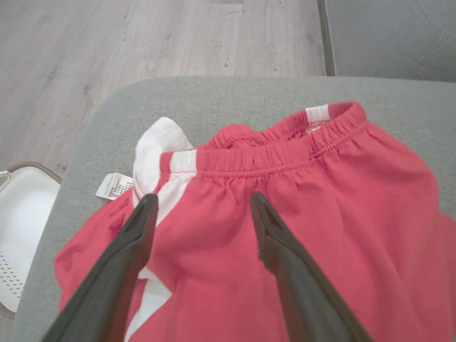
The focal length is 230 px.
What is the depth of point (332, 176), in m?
0.193
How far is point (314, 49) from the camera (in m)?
0.813
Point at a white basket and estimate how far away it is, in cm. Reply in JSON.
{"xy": [8, 227], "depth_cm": 53.9}
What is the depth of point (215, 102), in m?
0.272
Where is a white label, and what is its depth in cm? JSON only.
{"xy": [115, 185], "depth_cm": 24.1}
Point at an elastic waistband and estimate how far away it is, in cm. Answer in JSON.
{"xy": [269, 159], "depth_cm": 19.2}
